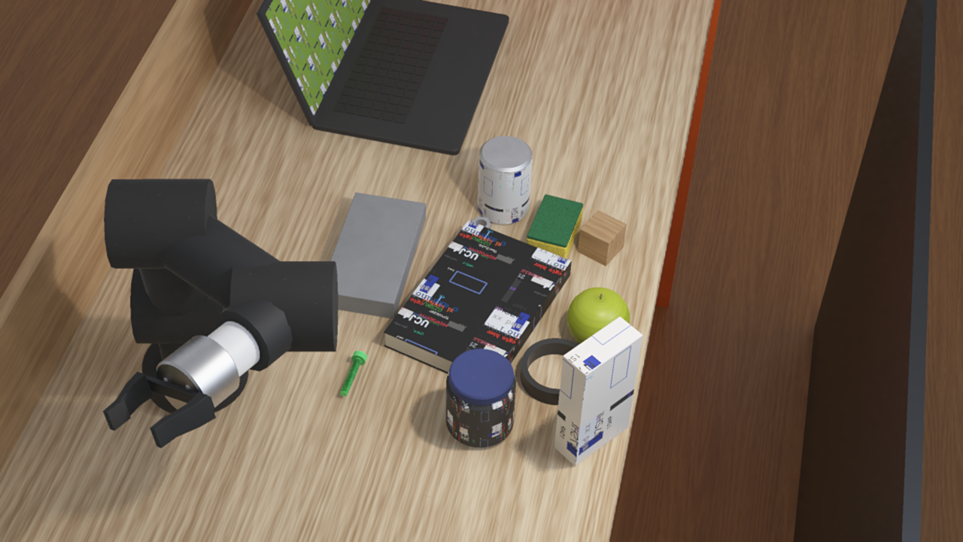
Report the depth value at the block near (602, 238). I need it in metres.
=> The camera is 2.08 metres from the block near (602, 238).
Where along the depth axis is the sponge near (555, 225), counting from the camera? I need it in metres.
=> The depth is 2.11 metres.
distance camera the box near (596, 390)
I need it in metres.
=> Close to 1.79 metres.
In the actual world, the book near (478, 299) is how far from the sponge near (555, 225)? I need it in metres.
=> It's about 0.17 metres.
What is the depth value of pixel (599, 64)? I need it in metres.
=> Pixel (599, 64) sits about 2.40 metres away.
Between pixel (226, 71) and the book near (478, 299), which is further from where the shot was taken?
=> That's pixel (226, 71).
